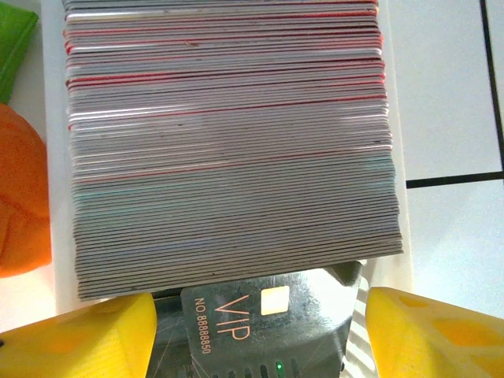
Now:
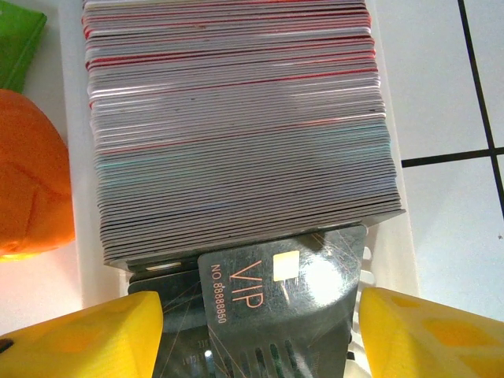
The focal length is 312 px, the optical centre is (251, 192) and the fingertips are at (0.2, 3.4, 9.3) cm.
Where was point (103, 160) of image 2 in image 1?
[80, 189]
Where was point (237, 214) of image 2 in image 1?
[223, 251]
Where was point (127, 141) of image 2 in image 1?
[107, 169]
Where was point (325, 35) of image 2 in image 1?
[330, 57]
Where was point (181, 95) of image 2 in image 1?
[168, 120]
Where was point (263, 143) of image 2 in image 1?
[256, 175]
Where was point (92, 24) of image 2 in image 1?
[73, 40]
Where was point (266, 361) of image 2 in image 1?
out of view
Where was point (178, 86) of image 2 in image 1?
[165, 110]
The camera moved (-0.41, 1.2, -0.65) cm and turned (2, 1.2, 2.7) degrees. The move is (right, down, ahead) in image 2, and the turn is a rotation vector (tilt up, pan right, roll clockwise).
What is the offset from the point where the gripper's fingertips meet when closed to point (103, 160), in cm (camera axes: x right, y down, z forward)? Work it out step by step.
In image 1: (80, 189)
Lens distortion: small
With the camera's turn undone = (80, 189) rotated by (-2, -1.2, -2.7) degrees = (72, 208)
Parallax in y = 208 − 160 = 48 px
Pixels from centre = 208 − 192 = 16 px
Depth = (focal length × move down − pixels from centre × move ahead) / parallax = (312 × 1.2 − 16 × (-0.65)) / 48 = (374.4 − (-10.4)) / 48 = 384.8 / 48 = 8.0 cm
Right of the camera = (x − centre x) × depth / focal length = (103 − 251) × 8.0 / 312 = -3.8 cm
Down from the camera = (y − centre y) × depth / focal length = (160 − 192) × 8.0 / 312 = -0.8 cm
Offset = (right, down, depth) − fingertips = (-3.8, -0.8, 8.0) − (0.2, 3.4, 9.3) = (-4.0, -4.2, -1.3) cm
Between the fingers? no
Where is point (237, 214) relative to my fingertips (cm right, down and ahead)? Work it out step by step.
In image 1: (223, 251)
Lens distortion: small
With the camera's turn undone = (223, 251) rotated by (-2, -1.2, -2.7) degrees = (219, 264)
Parallax in y = 264 − 214 = 50 px
Pixels from centre = 264 − 192 = 72 px
Depth = (focal length × move down − pixels from centre × move ahead) / parallax = (312 × 1.2 − 72 × (-0.65)) / 50 = (374.4 − (-46.8)) / 50 = 421.2 / 50 = 8.4 cm
Right of the camera = (x − centre x) × depth / focal length = (237 − 251) × 8.4 / 312 = -0.4 cm
Down from the camera = (y − centre y) × depth / focal length = (214 − 192) × 8.4 / 312 = 0.6 cm
Offset = (right, down, depth) − fingertips = (-0.4, 0.6, 8.4) − (0.2, 3.4, 9.3) = (-0.6, -2.8, -0.9) cm
Between the fingers? no
